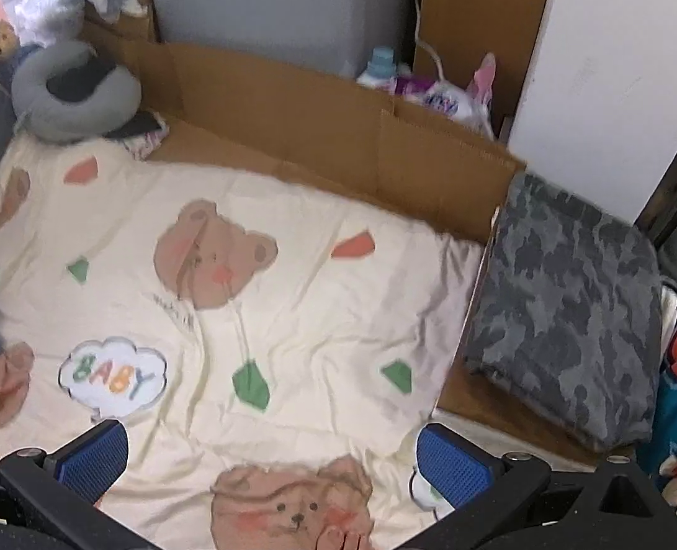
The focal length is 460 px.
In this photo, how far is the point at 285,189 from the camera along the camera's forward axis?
0.849m

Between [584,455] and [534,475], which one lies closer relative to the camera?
[534,475]

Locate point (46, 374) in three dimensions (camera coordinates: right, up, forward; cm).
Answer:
(-44.4, -14.6, 59.0)

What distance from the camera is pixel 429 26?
863 millimetres

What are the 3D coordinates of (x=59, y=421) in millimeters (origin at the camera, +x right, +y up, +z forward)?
(-395, -205, 546)

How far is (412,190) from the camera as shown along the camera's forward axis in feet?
2.587

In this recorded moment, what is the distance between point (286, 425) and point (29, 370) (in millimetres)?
416

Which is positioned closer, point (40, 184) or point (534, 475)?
point (534, 475)

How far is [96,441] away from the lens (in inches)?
3.98

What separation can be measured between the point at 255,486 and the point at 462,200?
1.748 feet

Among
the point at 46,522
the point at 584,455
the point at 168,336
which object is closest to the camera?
the point at 46,522

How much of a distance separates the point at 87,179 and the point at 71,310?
0.287m

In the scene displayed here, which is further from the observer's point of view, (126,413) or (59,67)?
(59,67)

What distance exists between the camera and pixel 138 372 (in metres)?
0.605

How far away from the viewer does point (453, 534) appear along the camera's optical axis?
0.061 m

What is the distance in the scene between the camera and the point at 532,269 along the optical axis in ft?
1.798

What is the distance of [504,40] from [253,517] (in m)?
0.947

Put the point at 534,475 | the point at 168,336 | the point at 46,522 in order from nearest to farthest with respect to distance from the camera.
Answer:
the point at 46,522 < the point at 534,475 < the point at 168,336

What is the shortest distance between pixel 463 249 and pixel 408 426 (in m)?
0.329

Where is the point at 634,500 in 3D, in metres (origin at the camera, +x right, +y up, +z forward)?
(0.059, -0.041, 0.068)

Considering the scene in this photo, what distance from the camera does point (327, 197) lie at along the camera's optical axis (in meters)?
0.842

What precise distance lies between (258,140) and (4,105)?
0.578 m

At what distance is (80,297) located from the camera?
67.5 centimetres
